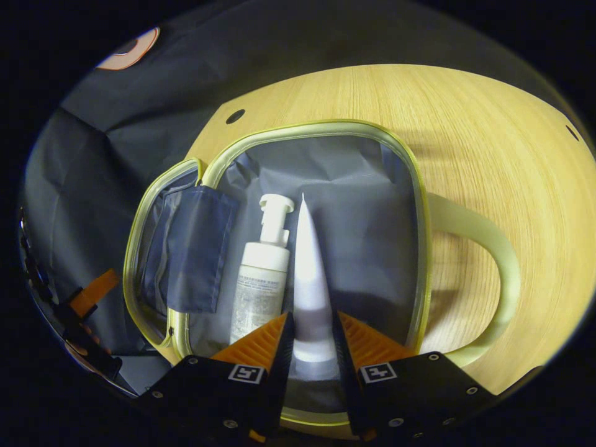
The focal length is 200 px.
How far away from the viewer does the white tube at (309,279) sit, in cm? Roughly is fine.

15 centimetres

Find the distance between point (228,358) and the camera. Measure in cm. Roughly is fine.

7 centimetres

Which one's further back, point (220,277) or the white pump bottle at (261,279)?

point (220,277)

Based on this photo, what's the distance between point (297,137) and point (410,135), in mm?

143 millimetres

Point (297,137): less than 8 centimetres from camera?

no

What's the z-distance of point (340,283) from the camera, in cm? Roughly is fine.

17 centimetres

